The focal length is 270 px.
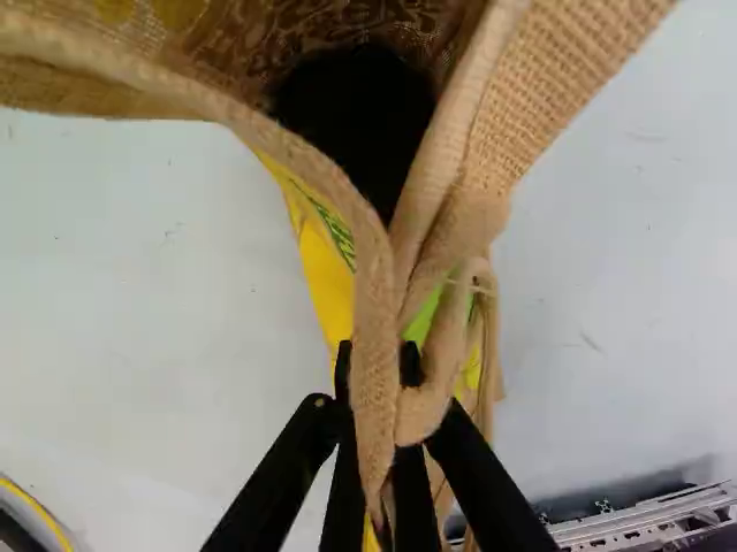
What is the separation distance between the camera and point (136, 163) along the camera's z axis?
338 mm

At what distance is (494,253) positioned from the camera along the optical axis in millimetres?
346

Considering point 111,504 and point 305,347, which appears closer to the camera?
point 305,347

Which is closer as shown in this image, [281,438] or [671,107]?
[281,438]

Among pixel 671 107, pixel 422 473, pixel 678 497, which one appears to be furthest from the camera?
pixel 678 497

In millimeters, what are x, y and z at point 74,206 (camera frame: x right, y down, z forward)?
(-414, -110, 359)

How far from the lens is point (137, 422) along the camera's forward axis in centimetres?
46.9

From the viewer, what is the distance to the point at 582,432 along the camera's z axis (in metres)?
0.43

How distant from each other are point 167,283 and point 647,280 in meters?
0.65

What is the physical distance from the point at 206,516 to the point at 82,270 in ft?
1.67

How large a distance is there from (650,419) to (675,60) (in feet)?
1.57

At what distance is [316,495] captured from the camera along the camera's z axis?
50.2 cm

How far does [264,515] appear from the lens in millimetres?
84

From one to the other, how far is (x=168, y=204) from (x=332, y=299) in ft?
0.88

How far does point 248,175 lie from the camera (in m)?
0.34

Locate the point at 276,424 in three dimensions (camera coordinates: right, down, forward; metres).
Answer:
(-0.170, 0.228, 0.453)

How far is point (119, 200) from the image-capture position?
354 millimetres

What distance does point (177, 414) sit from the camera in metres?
0.46

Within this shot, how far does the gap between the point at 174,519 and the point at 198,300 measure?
0.50 m

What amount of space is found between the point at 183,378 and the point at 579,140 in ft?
2.08

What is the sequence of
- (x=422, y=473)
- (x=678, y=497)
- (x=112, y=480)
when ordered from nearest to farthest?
(x=422, y=473)
(x=678, y=497)
(x=112, y=480)

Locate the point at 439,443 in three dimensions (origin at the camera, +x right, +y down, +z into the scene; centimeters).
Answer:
(2.5, 6.5, 11.4)

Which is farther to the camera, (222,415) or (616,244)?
(222,415)
